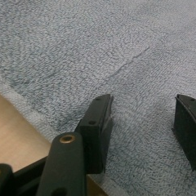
What's the distance to the towel at (181,52) from the camera position? No need to be exact.
=> roughly 162 mm
What's the distance to the point at (95,106) from the camera position? No need to be exact.
=> roughly 90 mm
What's the distance to the point at (132,16) from the camera position? No need to be exact.
=> roughly 179 mm
What's the distance to the point at (20,21) from the camera position? No need to be exact.
=> roughly 153 mm
What's the distance to the point at (179,188) from the camera position? No need to be exact.
=> roughly 86 mm
What's the distance to the point at (77,117) from the camera position? No need to be exact.
=> roughly 102 mm
Next, the distance between the point at (95,106) and the towel at (181,52). No need to be exact.
=> roughly 120 mm
